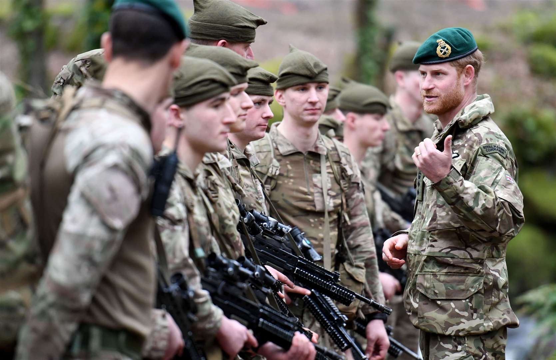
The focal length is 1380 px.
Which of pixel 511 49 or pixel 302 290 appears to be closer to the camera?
pixel 302 290

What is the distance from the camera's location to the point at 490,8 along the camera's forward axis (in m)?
43.5

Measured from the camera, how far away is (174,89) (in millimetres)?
6500

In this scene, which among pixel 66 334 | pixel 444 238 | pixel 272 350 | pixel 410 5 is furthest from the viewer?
pixel 410 5

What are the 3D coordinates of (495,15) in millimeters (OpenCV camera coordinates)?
(6594, -4976, 41656)

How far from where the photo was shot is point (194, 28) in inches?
394

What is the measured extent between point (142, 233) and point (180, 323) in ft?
2.97

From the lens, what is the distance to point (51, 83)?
33094 millimetres

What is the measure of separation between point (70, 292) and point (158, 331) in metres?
0.95

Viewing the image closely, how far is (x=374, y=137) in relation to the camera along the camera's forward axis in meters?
13.6

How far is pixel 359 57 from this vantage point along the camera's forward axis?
30125 millimetres

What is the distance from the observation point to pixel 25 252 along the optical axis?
528 centimetres

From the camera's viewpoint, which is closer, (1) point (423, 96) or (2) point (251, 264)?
(2) point (251, 264)

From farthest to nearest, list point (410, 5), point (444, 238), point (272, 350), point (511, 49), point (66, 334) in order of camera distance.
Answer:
point (410, 5)
point (511, 49)
point (444, 238)
point (272, 350)
point (66, 334)

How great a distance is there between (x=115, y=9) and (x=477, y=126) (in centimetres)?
390

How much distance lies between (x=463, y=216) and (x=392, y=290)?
4.80 metres

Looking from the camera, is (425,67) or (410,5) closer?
(425,67)

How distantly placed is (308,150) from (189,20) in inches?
58.0

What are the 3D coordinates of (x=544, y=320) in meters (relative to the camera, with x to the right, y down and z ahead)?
(2.97, 1.57, 15.37)

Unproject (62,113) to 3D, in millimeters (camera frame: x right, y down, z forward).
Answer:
(-841, -260, 5359)

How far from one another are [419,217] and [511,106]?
1953cm

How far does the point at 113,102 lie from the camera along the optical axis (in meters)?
5.20

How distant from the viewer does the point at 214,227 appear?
23.5 ft
